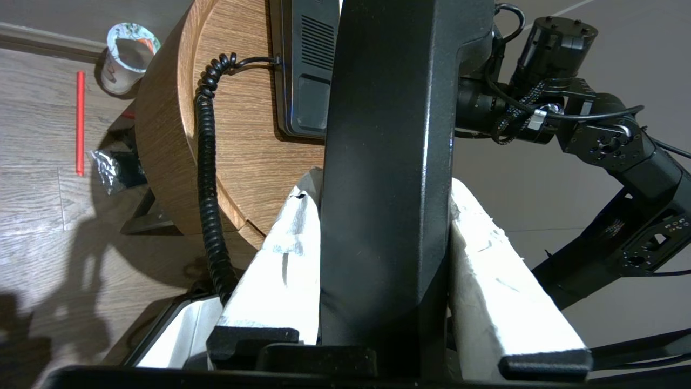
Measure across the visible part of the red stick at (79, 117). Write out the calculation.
Real size ≈ 23.6 cm
Opposite edges: (79, 175), (80, 71)
Size in the image = √((80 - 79)² + (175 - 71)²) = 104 px
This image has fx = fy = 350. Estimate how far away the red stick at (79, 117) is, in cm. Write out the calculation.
Distance from the camera = focal length · real size / size in the image = 350 · 23.6 / 104 = 79.4 cm
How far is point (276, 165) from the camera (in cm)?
38.1
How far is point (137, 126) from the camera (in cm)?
40.9
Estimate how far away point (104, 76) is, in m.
0.756
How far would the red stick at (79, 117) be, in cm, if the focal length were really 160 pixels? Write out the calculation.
Distance from the camera = focal length · real size / size in the image = 160 · 23.6 / 104 = 36.3 cm
